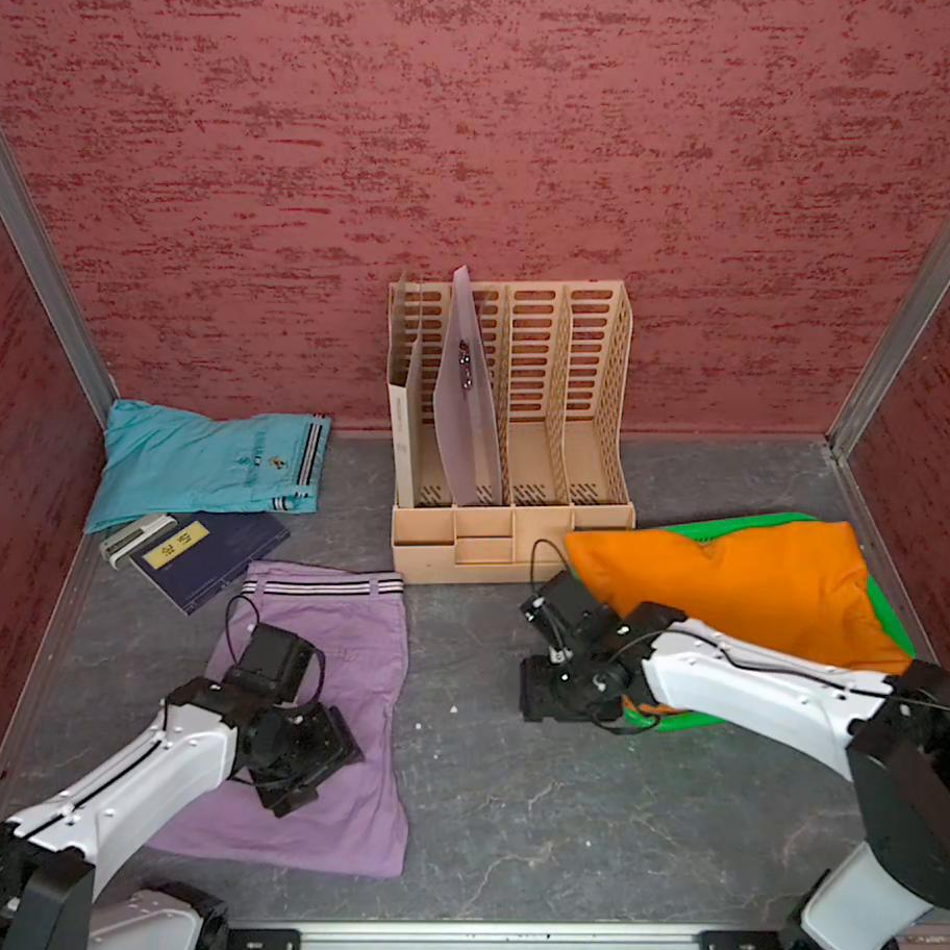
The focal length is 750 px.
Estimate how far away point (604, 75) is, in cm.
83.4
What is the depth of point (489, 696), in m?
0.96
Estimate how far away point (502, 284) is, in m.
1.04
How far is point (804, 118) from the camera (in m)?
0.87
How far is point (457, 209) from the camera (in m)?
0.96
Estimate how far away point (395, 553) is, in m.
0.99
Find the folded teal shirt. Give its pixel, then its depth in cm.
(157, 461), 115.5 cm
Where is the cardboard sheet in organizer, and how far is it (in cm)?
(405, 404), 87.3 cm
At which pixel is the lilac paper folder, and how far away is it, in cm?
(469, 461), 119.1 cm
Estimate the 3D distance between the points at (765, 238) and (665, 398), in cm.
29.4
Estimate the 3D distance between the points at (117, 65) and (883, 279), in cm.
100.6
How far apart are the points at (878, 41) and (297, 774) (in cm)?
98.7
